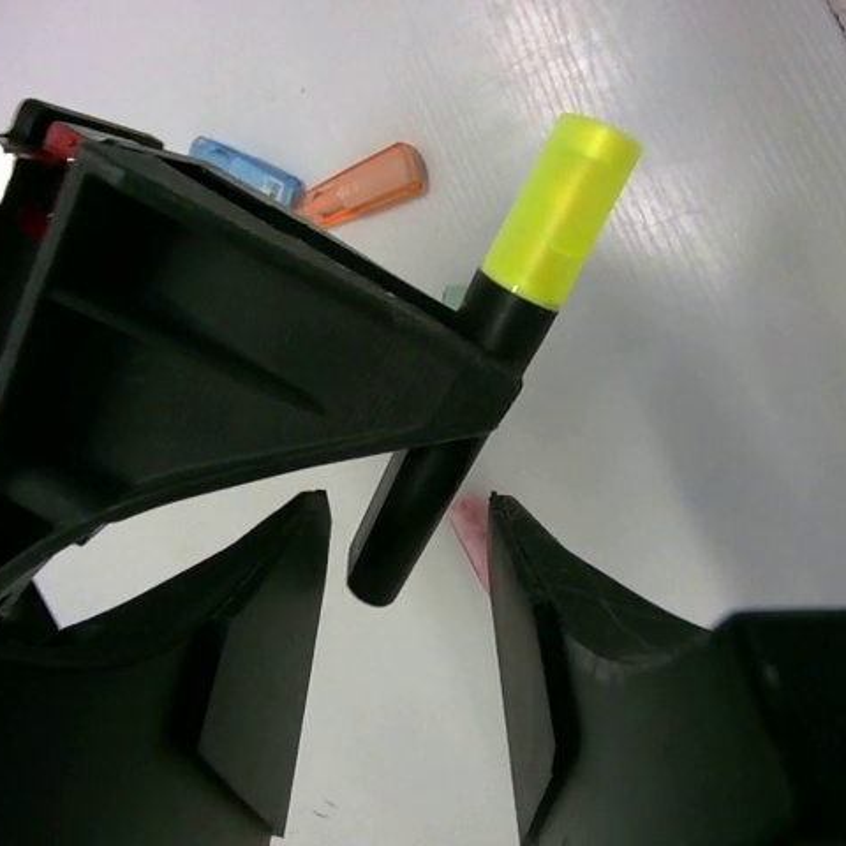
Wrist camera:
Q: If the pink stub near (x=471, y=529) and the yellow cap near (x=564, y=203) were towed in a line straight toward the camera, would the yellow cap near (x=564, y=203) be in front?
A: yes
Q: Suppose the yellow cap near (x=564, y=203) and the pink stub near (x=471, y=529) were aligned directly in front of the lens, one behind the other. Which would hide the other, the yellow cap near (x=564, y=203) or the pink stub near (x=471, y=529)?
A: the yellow cap
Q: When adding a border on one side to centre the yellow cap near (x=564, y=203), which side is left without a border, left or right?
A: left
